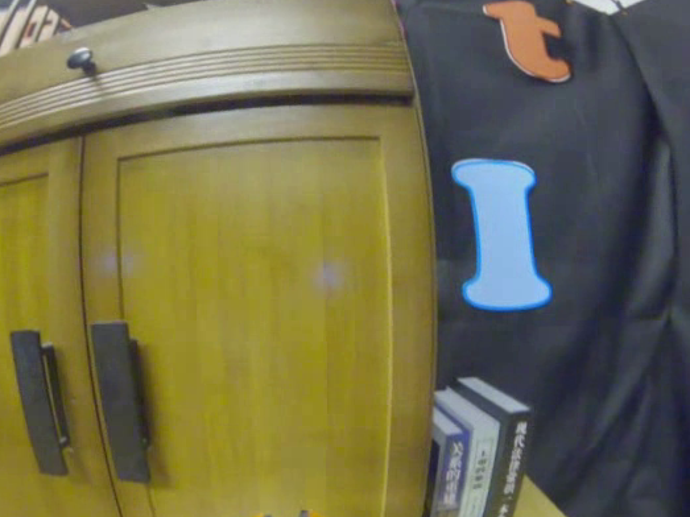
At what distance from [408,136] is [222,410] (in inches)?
11.27

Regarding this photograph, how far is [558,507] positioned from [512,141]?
884 millimetres

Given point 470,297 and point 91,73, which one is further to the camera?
point 470,297

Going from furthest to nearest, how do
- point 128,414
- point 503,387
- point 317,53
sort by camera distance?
point 503,387, point 317,53, point 128,414

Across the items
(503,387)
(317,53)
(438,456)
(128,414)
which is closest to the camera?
(128,414)

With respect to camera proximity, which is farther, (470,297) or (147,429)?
(470,297)

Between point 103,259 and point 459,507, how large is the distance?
0.51 m

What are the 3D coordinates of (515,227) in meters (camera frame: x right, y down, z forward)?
(0.312, -0.075, 0.736)

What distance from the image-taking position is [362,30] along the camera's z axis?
0.34 metres

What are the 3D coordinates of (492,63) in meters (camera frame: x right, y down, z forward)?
(0.329, -0.492, 0.797)

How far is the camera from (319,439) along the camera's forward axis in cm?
30.7

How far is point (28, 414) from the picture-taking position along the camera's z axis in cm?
24.6

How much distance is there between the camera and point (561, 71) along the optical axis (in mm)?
801

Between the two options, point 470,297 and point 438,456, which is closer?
point 438,456

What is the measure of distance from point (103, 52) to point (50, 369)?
337mm

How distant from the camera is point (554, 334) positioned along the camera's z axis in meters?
0.72

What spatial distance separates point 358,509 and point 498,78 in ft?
2.96

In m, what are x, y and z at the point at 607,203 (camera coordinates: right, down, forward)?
(0.538, -0.155, 0.747)

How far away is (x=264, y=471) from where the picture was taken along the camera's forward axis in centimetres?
30.3

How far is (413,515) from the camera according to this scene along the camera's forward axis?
0.31 metres

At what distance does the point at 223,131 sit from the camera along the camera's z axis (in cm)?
31.3

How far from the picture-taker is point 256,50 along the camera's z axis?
0.32 meters

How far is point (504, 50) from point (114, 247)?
2.997 feet
